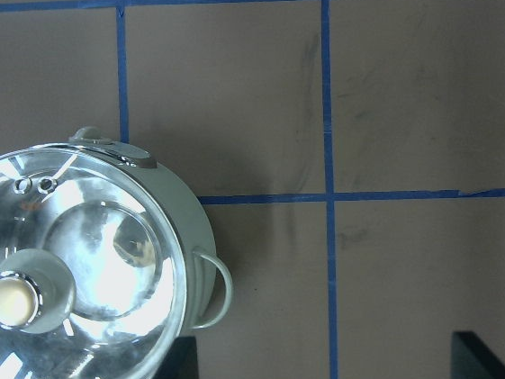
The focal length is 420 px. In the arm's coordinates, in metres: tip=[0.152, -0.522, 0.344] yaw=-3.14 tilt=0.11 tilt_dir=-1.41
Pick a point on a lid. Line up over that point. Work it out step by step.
Lid: pixel (93, 296)
Where the gripper would land: (306, 239)
Gap right in the image ≈ -0.230 m
Gap up in the image ≈ -0.051 m
Image right, in the arm's axes = (cos(yaw), sin(yaw)) = (cos(-3.14), sin(-3.14)) = (-1.000, -0.002)
Image up, in the arm's axes = (-sin(yaw), cos(yaw)) = (0.002, -1.000)
Move = gap right × image right + gap up × image up = -0.230 × (-1.000, -0.002) + (-0.051) × (0.002, -1.000) = (0.230, 0.051) m
Goal = tip + move = (0.152, -0.522) + (0.230, 0.051) = (0.382, -0.471) m
Distance to move = √(0.230² + 0.051²) = 0.236 m
Lined up to begin with (within 0.02 m)? 0.236 ≥ 0.02, so no
